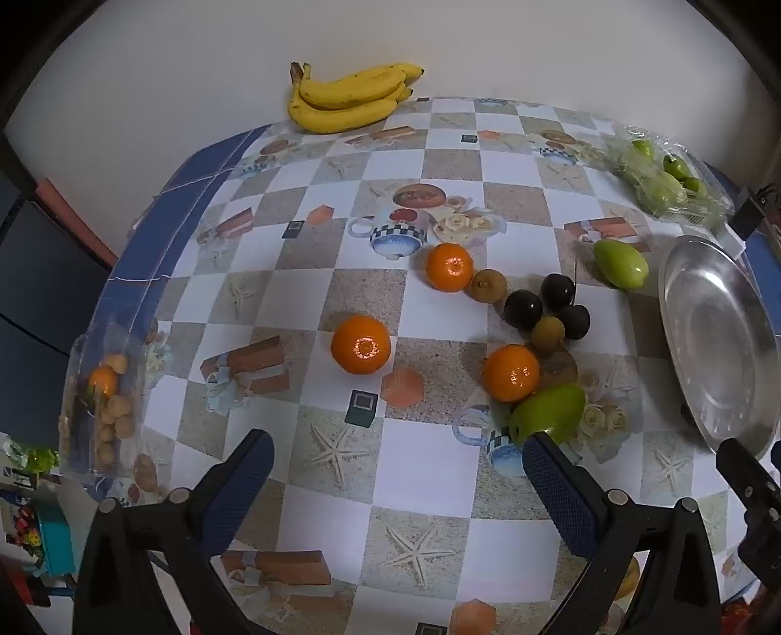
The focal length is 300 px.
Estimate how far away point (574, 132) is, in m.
0.30
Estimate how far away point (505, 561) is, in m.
0.15
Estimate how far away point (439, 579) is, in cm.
15.5
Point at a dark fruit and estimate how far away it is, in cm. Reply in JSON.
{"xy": [522, 307], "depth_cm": 19.8}
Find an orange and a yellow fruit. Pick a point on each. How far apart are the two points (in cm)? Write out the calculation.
Orange: at (361, 340), depth ≈ 19.6 cm
Yellow fruit: at (337, 93), depth ≈ 31.9 cm
Difference in the image plane ≈ 36.8 cm
Depth difference = 31.9 − 19.6 = 12.3 cm
Distance = √(difference in the image plane² + depth difference²) = √(36.8² + 12.3²) = 38.8 cm
